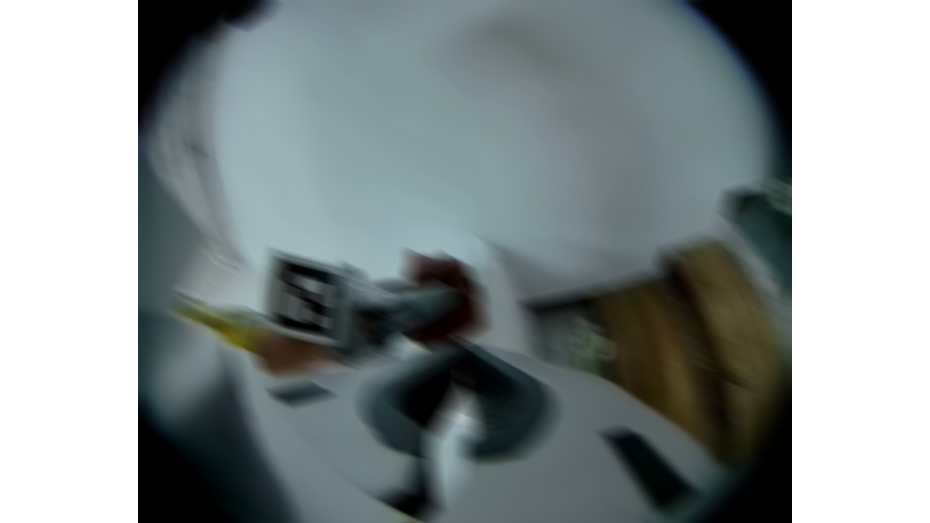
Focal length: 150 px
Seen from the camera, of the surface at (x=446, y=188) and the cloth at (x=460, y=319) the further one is the surface at (x=446, y=188).
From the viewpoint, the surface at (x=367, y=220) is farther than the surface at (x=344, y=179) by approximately 0.10 meters.
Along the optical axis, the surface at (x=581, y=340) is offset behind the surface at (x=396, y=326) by 0.27 meters.
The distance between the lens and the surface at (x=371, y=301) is 0.13 meters.
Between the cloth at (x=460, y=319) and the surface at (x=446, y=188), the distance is 0.30 meters.
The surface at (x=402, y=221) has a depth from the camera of 0.44 meters.
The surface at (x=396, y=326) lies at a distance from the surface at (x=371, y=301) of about 0.04 meters.
